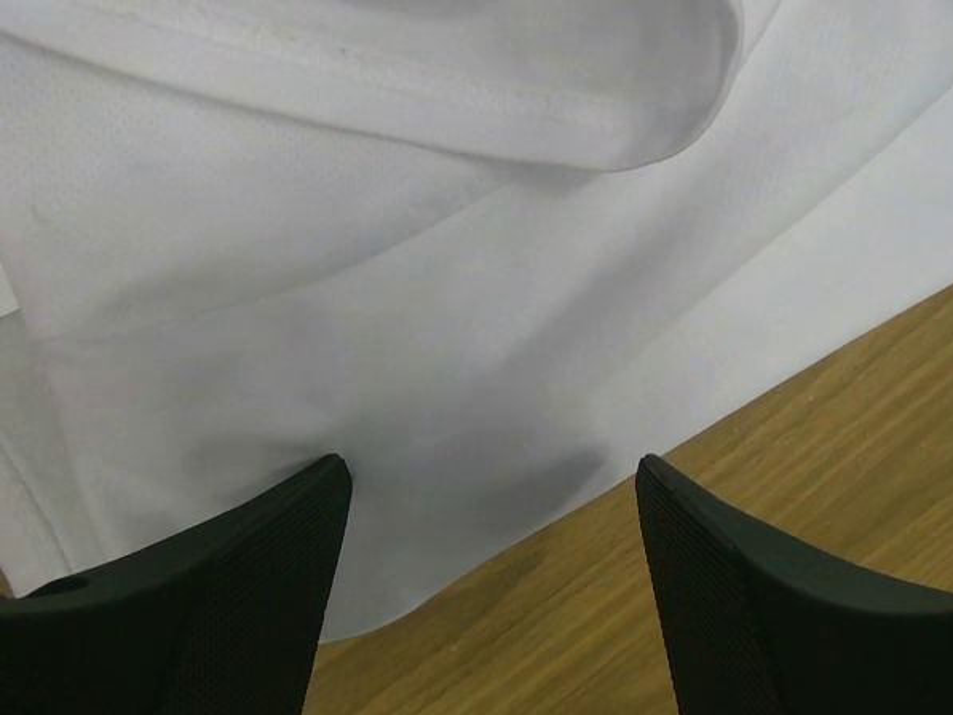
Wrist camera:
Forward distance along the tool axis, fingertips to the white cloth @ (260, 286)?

About 2.3cm

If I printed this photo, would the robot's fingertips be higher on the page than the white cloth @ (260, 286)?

No

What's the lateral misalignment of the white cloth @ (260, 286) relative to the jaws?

4.9cm to the left

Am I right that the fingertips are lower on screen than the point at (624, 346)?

Yes

